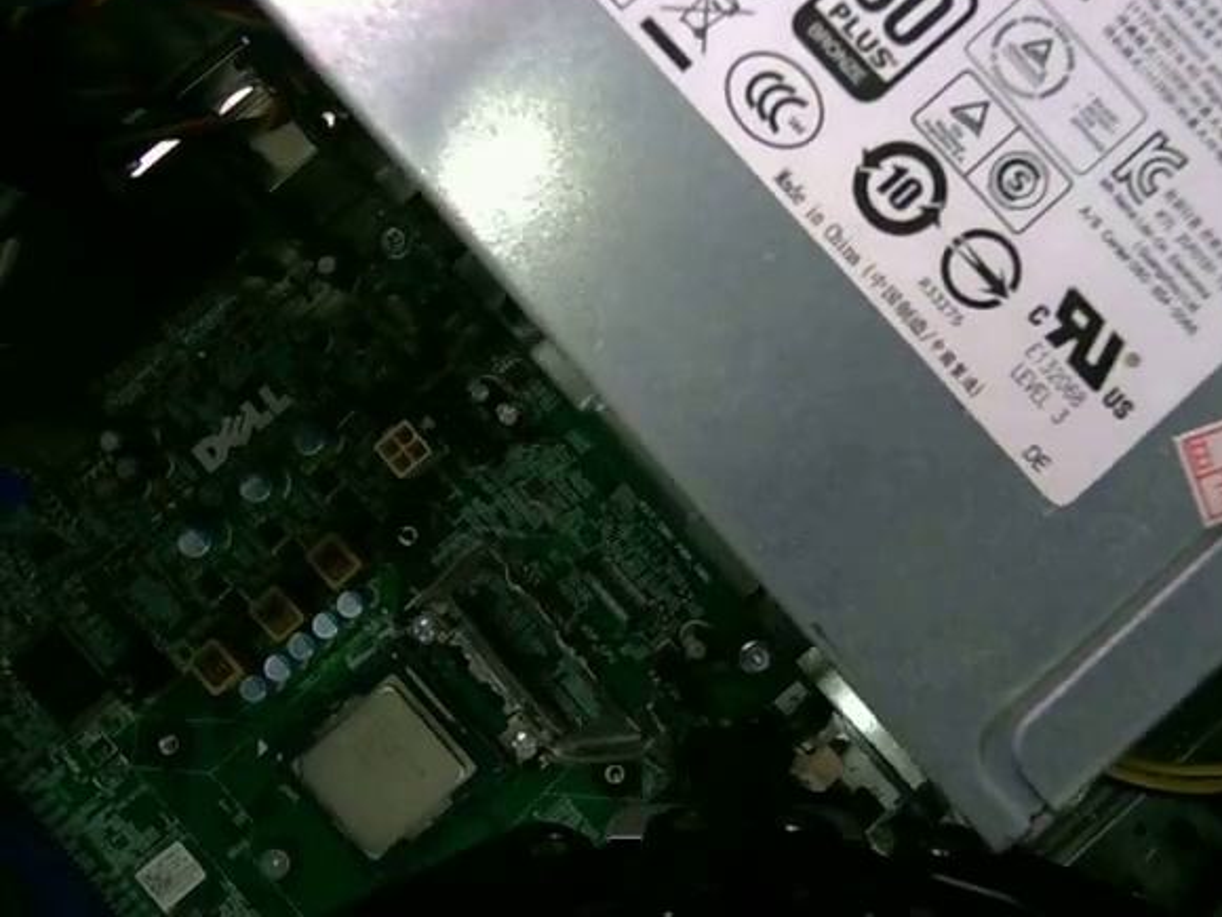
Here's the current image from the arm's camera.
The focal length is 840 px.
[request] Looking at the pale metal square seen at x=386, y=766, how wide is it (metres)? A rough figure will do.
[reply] 0.03 metres.
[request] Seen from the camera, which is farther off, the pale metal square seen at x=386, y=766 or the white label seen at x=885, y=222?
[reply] The pale metal square.
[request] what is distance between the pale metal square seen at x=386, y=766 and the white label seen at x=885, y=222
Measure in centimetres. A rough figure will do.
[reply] 18 centimetres.
